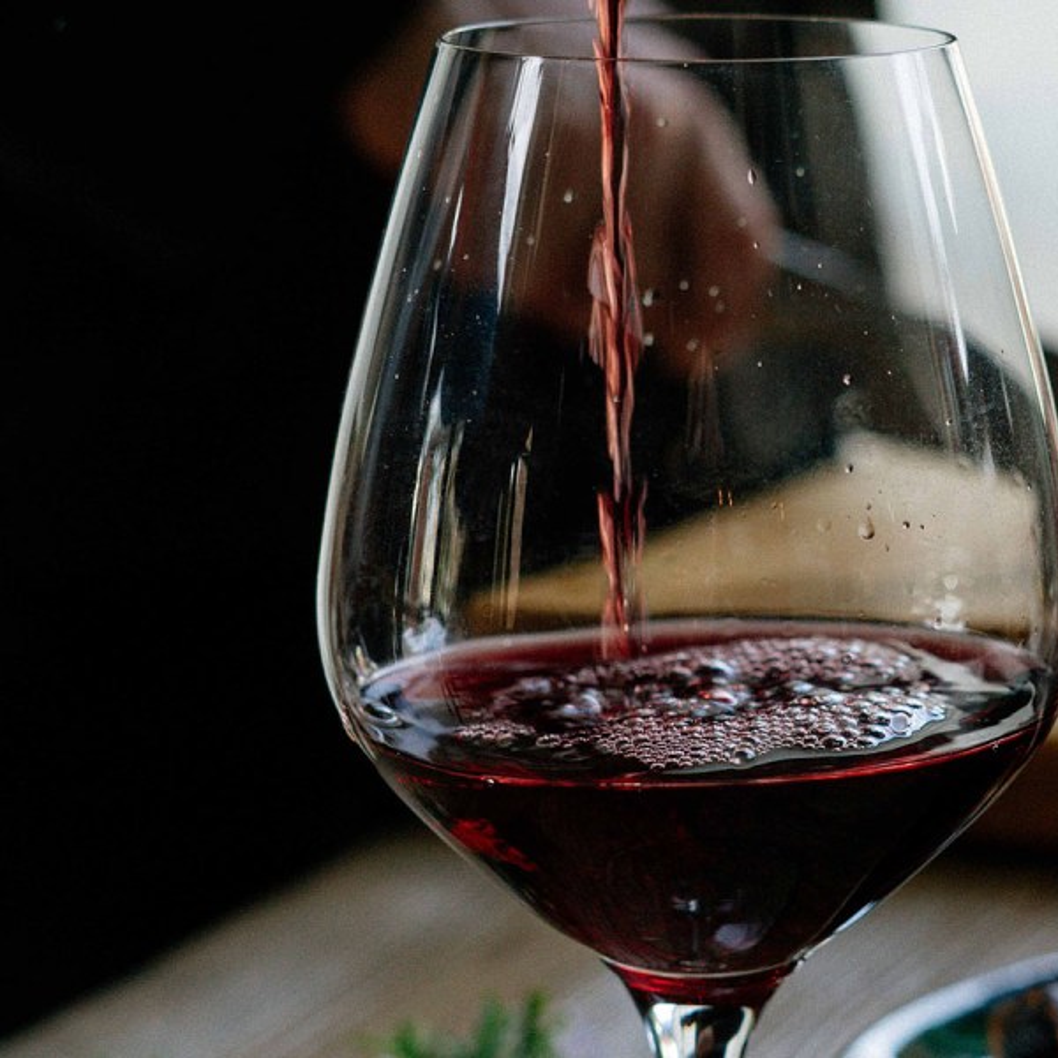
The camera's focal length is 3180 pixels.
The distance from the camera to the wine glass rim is 405 mm.
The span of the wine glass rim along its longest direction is 66 mm.
